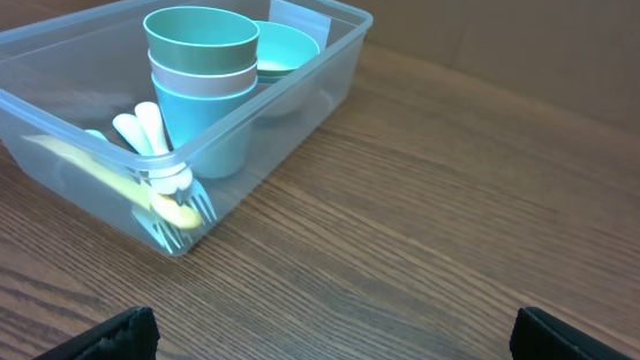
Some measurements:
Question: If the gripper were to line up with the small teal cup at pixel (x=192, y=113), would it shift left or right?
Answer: Left

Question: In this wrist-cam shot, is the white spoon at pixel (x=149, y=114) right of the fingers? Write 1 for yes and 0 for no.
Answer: 0

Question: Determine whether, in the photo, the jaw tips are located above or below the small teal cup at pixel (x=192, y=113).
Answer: Below

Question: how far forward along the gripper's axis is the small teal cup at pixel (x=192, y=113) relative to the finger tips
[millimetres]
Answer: 189 millimetres

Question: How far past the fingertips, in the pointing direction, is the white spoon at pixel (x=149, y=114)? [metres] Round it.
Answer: 0.28 metres

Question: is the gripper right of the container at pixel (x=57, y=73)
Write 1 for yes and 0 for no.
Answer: 1

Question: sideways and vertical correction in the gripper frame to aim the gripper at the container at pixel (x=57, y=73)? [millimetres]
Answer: Left 218 millimetres; up 35 millimetres

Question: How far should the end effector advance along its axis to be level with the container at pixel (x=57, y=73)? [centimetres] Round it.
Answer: 23 centimetres

